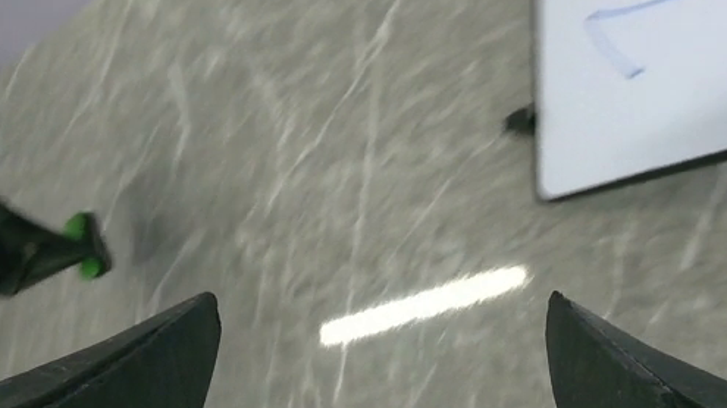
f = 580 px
Along the gripper's pointing direction, the whiteboard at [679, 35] lies ahead of the fingertips by 0.217 meters.
With respect to the gripper tips, the lateral displacement of the whiteboard is 0.162 meters right.
